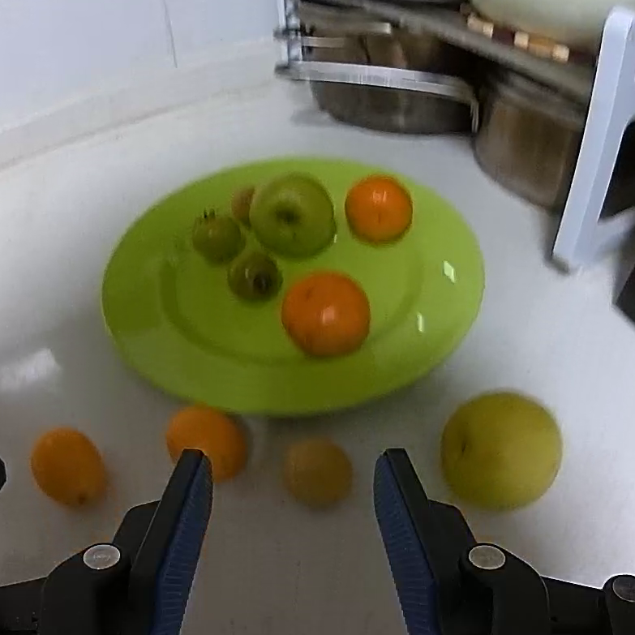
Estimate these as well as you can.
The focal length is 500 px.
<question>After trading the spots of the green apple near x=499, y=448 and the small brown-yellow fruit near x=319, y=470, which way would the green apple near x=499, y=448 have moved in the picture, right or left?</question>
<answer>left</answer>
<question>If this photo were flipped horizontally, which side of the small brown-yellow fruit near x=319, y=470 would the green apple near x=499, y=448 appear on, left or right?</question>
<answer>left</answer>
<question>To push the plate near x=215, y=349 off the nearer of the photo's left and right edges, which side of it do I poke, right or left?</question>
<answer>right</answer>
